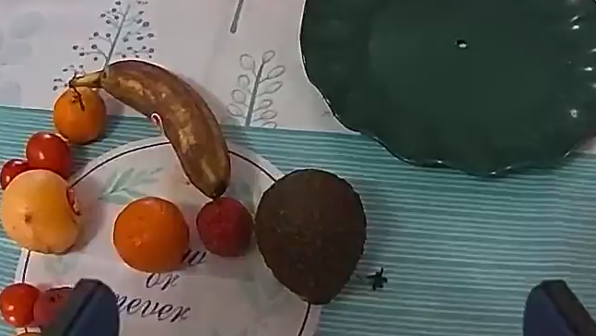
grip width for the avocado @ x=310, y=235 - 63 mm.
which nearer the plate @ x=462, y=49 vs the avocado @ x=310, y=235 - The avocado.
